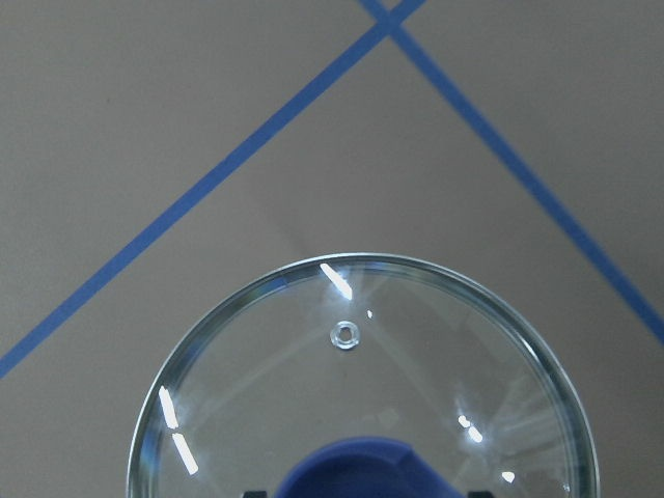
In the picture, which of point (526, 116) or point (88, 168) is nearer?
point (526, 116)

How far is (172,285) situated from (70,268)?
0.07 metres

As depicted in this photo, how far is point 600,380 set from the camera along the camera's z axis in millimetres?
304

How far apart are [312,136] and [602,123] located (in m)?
0.18

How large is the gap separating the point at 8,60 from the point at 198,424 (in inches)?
10.87

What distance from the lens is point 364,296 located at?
0.24 m

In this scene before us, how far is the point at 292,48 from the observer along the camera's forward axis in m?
0.31

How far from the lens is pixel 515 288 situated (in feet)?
1.00

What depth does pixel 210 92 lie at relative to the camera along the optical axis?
31.2 cm

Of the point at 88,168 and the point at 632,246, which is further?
the point at 88,168

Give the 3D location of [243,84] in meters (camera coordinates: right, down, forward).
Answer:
(-0.057, -0.107, 0.311)

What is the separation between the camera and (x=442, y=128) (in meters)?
0.30

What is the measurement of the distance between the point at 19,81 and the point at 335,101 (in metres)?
0.21

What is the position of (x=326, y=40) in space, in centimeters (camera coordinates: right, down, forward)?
(-0.4, -13.4, 30.6)

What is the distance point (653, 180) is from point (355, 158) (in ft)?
0.61

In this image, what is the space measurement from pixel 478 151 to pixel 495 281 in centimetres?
8.3

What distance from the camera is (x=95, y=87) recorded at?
0.32 metres

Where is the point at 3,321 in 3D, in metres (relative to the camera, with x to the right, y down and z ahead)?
(-0.226, 0.048, 0.330)

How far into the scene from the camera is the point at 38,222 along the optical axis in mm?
325

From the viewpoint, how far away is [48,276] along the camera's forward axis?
1.070 feet
